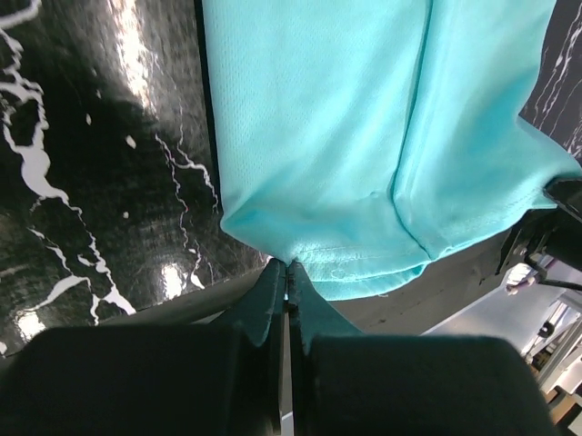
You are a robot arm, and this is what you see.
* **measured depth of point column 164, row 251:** 158 mm
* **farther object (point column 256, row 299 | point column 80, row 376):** point column 256, row 299
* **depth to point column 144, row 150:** 131 mm
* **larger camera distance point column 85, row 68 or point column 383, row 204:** point column 383, row 204
